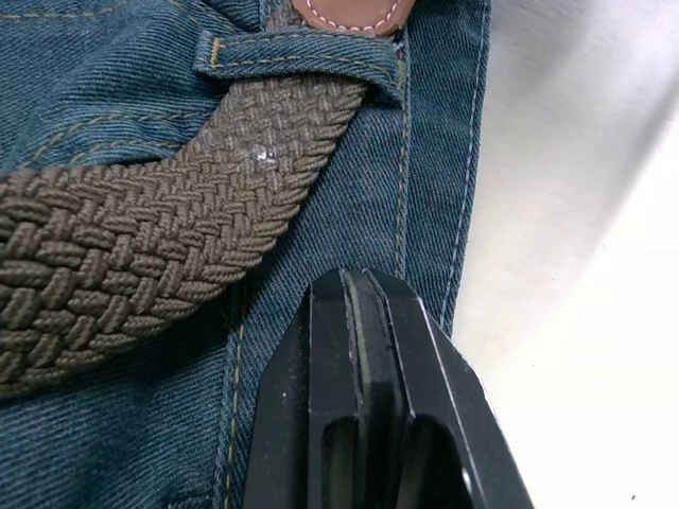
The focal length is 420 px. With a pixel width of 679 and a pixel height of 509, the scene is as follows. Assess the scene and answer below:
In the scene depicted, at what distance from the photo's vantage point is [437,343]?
2.56 inches

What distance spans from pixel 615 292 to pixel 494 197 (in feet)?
0.147

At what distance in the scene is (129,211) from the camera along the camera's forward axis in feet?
0.217

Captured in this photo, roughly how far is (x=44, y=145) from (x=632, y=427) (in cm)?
15.2

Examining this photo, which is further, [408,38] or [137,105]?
[408,38]

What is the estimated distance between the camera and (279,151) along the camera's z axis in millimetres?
86

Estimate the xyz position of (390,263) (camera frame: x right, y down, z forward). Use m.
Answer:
(0.013, 0.002, 0.094)

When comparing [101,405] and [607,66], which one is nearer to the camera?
[101,405]

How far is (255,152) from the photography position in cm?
8.4

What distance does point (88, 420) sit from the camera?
0.218ft

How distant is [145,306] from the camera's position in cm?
6.4

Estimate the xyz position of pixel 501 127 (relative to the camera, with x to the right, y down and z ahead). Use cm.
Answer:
(4.9, -3.6, 12.1)

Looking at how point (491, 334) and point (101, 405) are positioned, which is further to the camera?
point (491, 334)

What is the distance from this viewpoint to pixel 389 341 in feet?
0.215

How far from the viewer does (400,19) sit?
3.94 inches

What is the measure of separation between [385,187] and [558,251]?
0.058 metres

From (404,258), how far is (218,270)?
44mm

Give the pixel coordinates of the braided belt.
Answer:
[160, 234]
